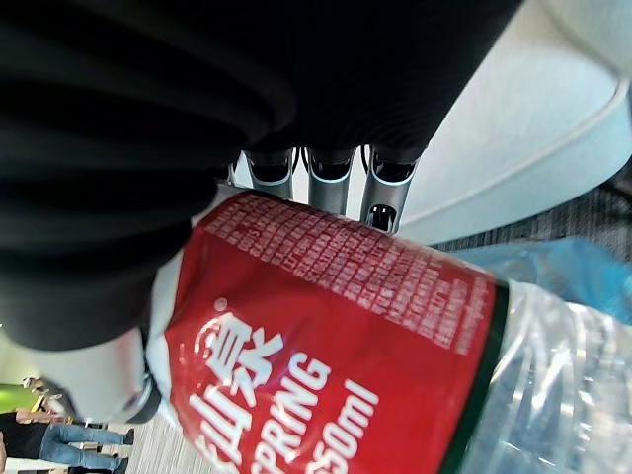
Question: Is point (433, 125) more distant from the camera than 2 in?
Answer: Yes.

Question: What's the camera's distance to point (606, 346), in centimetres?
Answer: About 7.1 cm.

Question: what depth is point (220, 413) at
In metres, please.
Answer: About 0.074 m.

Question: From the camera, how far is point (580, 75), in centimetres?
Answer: About 23.8 cm.

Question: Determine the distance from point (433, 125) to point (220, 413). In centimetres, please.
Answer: About 9.0 cm.

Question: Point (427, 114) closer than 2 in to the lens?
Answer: No.

